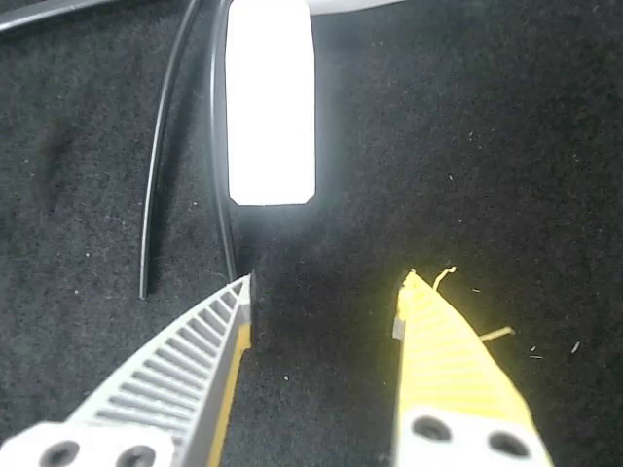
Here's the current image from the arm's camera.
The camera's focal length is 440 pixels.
depth of the white rectangular block at (272, 103)
In meters, please. No need to be exact.
Answer:
0.11 metres, roughly.
Looking at this photo, what's the depth of the surface at (228, 155), in meters? No need to be exact.
Answer:
Roughly 0.11 metres from the viewpoint.
From where this photo was taken, how far away is the surface at (92, 223), in meters? No need to be exact.
Answer:
Roughly 0.14 metres.
What is the depth separation between the surface at (461, 412) and the surface at (87, 330), the farther of the two, in meters? No need to be exact.
Answer:
About 0.06 metres.
Tell me if the surface at (97, 159) is nearer to the camera than 0.3 metres. Return a boolean.
Answer:
True
The white rectangular block at (272, 103) from the surface at (33, 282), distance, in meters? No need to be exact.
Answer:
The distance is about 0.10 metres.
